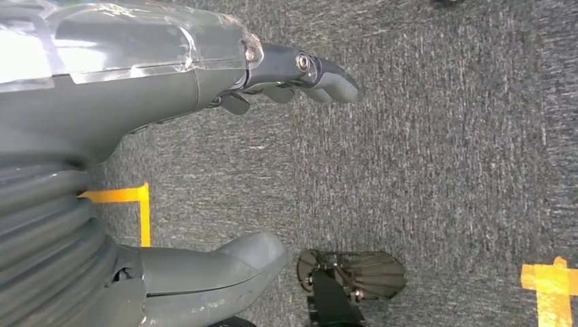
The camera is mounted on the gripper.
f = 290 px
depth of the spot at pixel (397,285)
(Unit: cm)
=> 40.5
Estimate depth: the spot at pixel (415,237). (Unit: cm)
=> 41.0
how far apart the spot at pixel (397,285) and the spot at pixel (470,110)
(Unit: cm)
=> 26.0
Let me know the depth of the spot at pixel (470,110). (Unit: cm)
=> 39.6
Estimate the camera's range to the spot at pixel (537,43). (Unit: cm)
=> 37.0
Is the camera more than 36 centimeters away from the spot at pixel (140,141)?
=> yes
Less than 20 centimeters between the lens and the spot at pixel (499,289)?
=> no
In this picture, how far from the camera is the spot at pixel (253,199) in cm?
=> 53.6
